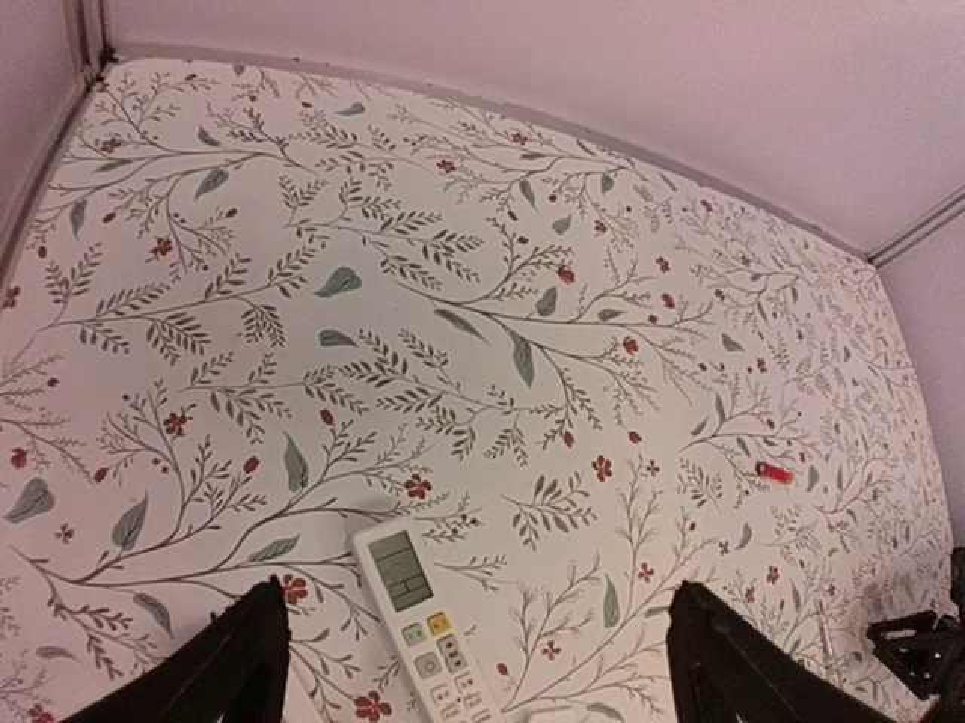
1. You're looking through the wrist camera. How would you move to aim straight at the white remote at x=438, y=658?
Left: 0.020 meters, down: 0.147 meters.
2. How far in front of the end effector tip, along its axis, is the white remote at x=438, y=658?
0.076 meters.
